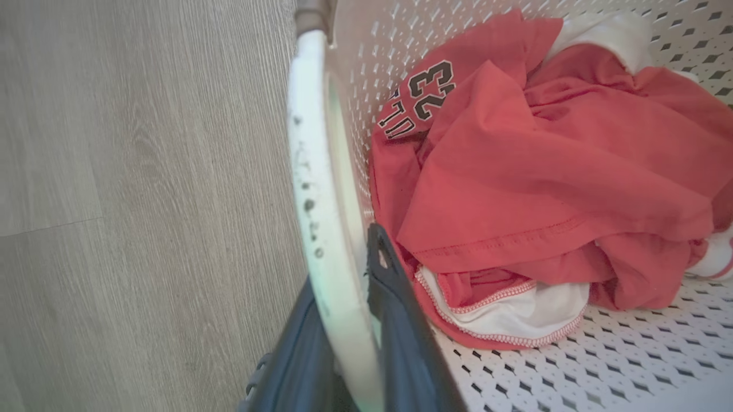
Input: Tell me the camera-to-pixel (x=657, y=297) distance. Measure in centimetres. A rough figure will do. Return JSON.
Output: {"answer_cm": 16}
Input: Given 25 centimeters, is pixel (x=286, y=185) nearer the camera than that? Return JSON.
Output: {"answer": false}
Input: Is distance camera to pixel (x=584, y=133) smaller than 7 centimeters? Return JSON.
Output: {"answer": false}
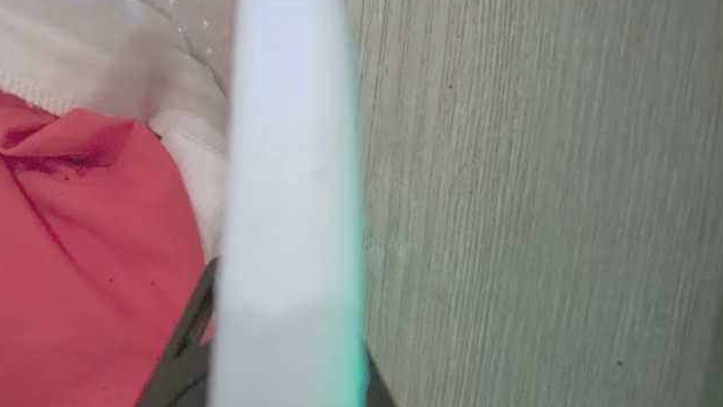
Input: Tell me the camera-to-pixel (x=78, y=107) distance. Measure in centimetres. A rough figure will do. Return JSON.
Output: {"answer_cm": 15}
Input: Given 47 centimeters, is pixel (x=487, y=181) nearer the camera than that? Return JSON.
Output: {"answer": true}
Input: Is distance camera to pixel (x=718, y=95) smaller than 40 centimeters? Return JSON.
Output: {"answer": true}
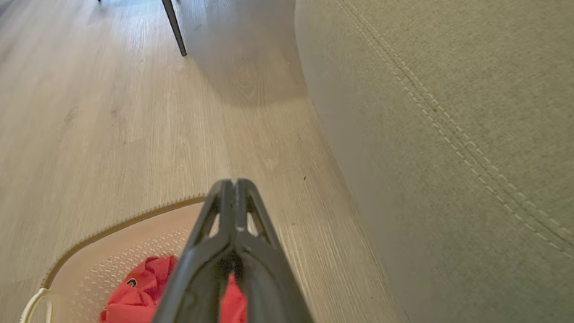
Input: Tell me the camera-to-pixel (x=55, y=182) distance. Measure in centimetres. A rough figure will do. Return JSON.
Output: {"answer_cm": 81}
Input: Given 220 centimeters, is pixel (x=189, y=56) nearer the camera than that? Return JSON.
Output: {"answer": true}
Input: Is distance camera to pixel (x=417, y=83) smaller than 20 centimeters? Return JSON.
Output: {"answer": false}
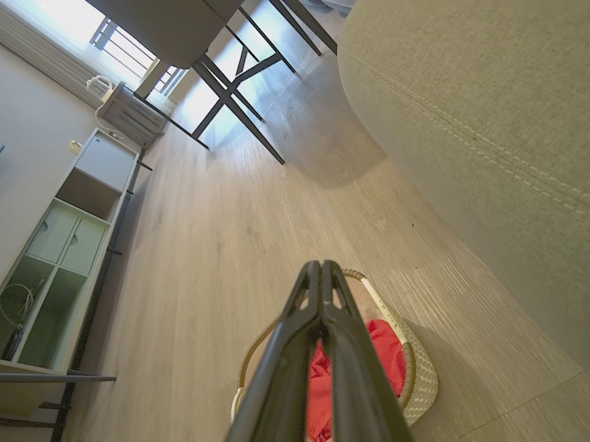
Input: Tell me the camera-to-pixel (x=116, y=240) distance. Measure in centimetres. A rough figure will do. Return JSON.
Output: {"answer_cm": 245}
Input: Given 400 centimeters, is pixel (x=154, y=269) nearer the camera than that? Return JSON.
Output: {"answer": true}
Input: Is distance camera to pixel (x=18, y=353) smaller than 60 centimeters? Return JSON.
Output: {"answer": false}
